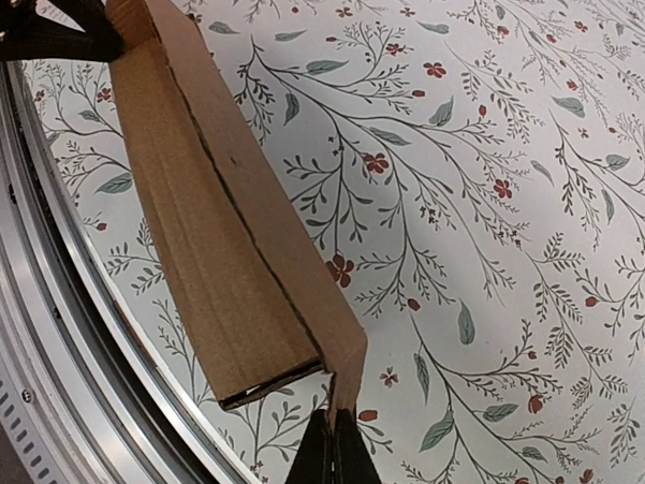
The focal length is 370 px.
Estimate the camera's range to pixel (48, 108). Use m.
0.26 m

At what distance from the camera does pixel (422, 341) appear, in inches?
8 in

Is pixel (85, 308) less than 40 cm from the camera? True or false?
true

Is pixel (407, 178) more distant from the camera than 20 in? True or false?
false

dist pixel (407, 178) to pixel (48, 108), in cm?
32 cm

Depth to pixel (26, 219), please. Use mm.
232 mm

